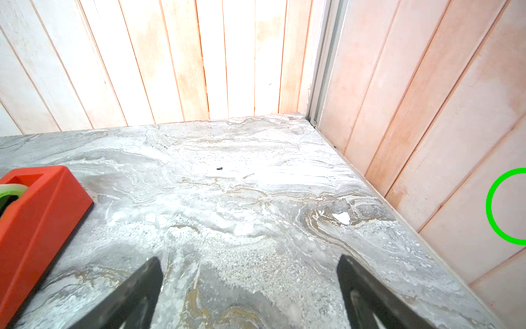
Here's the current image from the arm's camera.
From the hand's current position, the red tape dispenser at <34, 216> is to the left.
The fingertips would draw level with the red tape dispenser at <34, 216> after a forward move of 3 inches.
